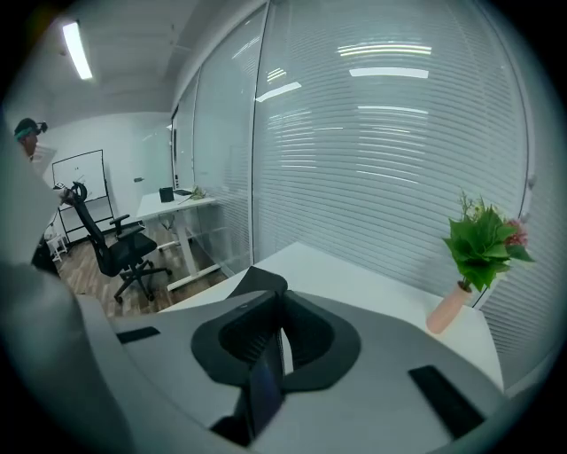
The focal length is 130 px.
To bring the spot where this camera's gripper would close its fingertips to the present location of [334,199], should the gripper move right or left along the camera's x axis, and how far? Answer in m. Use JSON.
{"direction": "right", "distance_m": 0.193}

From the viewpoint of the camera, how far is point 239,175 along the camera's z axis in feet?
2.539

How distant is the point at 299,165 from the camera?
52.0 cm

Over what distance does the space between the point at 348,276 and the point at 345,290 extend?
6.7 centimetres

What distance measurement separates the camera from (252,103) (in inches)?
21.96

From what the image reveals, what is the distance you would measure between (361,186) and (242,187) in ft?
2.137

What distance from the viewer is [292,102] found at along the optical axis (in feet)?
1.475

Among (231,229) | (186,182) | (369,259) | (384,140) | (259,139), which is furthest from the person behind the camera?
(186,182)

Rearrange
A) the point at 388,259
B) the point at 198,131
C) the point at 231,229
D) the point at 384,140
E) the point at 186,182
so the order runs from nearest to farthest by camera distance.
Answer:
the point at 384,140 < the point at 388,259 < the point at 231,229 < the point at 198,131 < the point at 186,182

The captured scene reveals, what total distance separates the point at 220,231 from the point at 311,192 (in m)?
0.975

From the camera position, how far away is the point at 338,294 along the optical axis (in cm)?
32.5

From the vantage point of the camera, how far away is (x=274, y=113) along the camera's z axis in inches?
20.40

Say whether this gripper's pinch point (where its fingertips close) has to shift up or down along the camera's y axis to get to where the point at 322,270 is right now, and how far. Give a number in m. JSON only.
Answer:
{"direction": "down", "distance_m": 0.095}

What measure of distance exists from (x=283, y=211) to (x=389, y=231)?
441 mm

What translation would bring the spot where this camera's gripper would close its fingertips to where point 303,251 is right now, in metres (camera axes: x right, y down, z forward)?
(0.087, 0.051, 0.420)

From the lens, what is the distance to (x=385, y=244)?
1.238 ft

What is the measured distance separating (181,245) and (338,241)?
1277 mm

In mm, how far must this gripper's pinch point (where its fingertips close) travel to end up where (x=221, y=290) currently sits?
287

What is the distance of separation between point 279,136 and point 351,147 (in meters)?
0.324

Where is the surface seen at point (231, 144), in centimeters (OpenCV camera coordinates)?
(-33.5, -52.8, 76.0)

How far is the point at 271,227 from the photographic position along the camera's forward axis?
720 millimetres

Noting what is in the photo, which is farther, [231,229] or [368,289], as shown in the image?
[231,229]

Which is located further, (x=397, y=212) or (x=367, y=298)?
(x=397, y=212)

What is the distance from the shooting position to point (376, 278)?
374 mm

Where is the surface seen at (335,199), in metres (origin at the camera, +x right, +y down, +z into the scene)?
(0.188, -0.096, 0.461)

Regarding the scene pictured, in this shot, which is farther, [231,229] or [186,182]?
[186,182]

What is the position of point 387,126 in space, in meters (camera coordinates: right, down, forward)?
(0.314, -0.298, 0.286)
